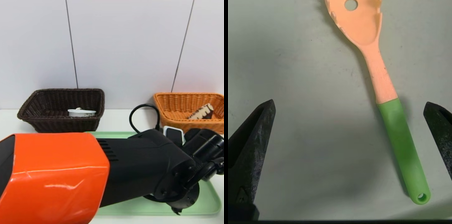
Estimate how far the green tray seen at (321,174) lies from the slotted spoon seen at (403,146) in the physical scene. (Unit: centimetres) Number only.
6.4

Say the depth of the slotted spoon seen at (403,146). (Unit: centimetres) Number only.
13.8

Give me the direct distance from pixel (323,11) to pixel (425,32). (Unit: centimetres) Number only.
7.7

